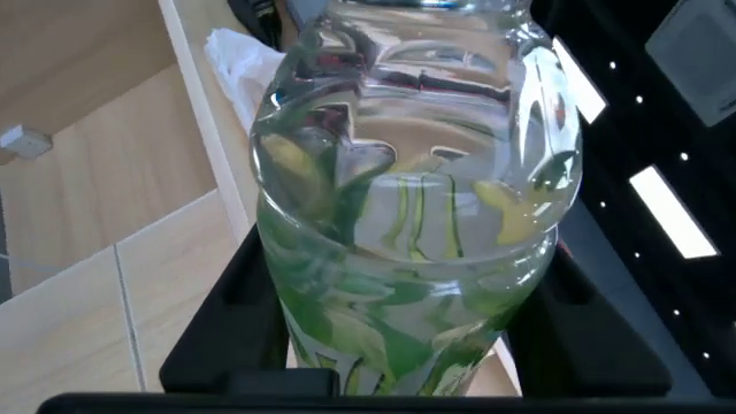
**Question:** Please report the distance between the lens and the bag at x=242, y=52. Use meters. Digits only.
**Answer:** 0.52

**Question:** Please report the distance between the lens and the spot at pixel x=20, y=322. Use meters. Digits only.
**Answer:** 0.39

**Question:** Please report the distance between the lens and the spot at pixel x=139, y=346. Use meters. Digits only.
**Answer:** 0.35

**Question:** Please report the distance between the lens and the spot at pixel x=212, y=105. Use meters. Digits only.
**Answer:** 0.43

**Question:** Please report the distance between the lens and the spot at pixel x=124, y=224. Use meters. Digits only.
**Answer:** 1.02

